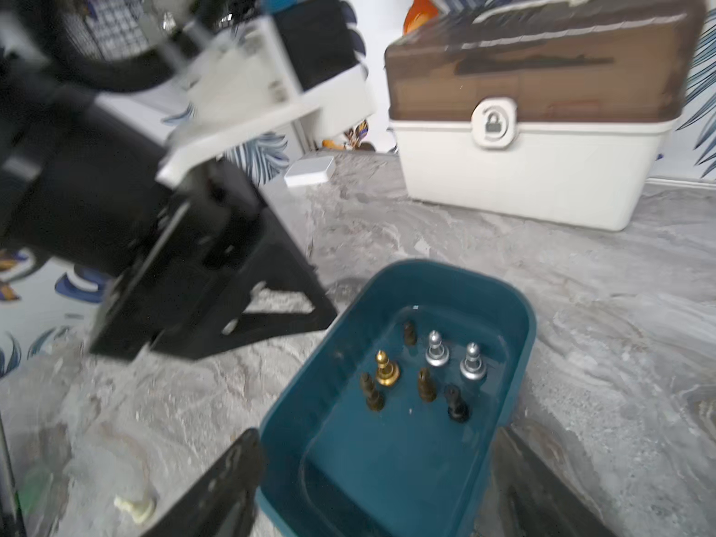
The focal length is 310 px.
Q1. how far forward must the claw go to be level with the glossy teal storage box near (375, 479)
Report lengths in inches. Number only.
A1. 3.7

